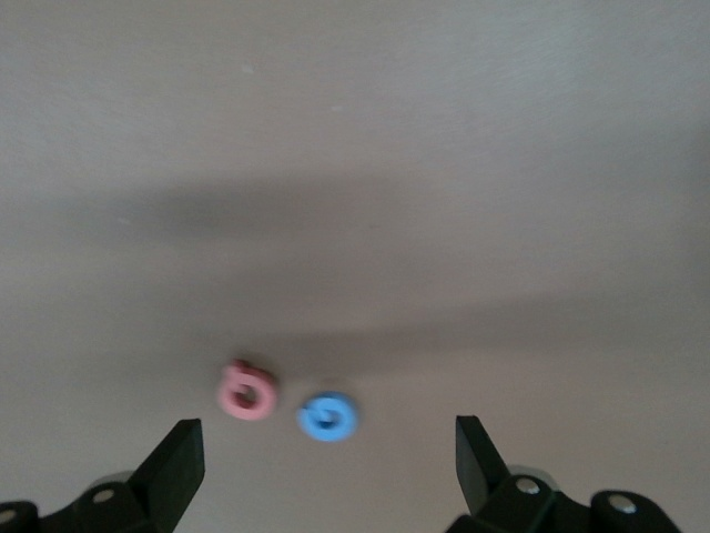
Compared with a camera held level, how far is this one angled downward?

74 degrees

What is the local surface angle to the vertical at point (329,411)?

81 degrees

